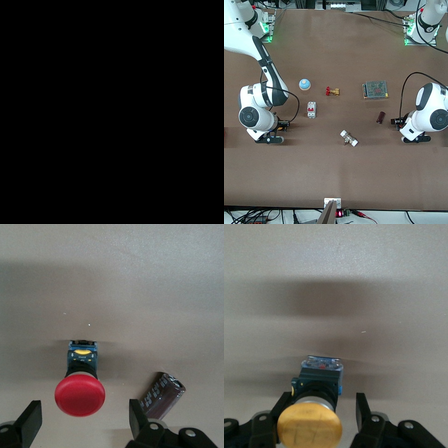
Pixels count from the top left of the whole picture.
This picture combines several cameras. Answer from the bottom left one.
Seen from the gripper's frame, the fingertips reach the red button at (79, 394) by moving 0.2 centimetres to the left, 2.2 centimetres up and 2.6 centimetres back.
